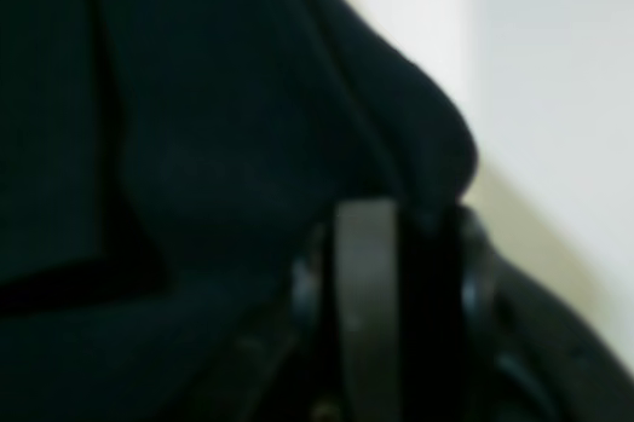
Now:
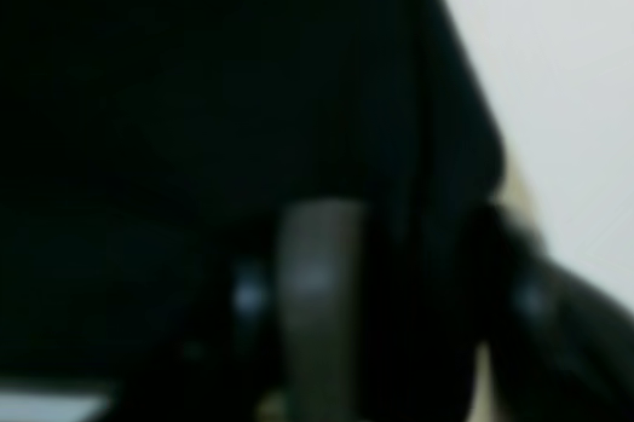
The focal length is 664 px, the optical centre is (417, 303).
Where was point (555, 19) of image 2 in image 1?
out of view
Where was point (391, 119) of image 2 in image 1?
moved
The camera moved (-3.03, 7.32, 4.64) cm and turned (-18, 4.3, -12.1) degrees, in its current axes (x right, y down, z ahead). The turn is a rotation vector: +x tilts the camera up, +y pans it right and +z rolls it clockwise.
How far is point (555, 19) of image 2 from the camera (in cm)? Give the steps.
In image 1: out of view, so can't triangulate
Depth by eye ~ 12.0 cm
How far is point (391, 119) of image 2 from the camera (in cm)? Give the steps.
In image 1: it moved, so can't triangulate
Depth by eye ~ 11.0 cm
